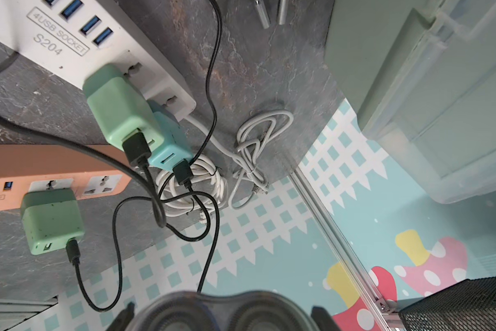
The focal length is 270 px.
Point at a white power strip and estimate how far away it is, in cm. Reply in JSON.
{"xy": [48, 10], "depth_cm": 13.4}
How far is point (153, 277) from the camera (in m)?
0.729
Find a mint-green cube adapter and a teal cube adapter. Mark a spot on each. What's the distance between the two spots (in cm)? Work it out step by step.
Mint-green cube adapter: at (48, 210), depth ≈ 24.1 cm
Teal cube adapter: at (173, 150), depth ≈ 21.1 cm
Difference in the image plane ≈ 12.4 cm
Depth difference = 24.1 − 21.1 = 3.0 cm
Straight-line distance = √(difference in the image plane² + depth difference²) = √(12.4² + 3.0²) = 12.8 cm
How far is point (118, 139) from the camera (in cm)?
16.4
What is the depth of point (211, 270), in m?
0.750
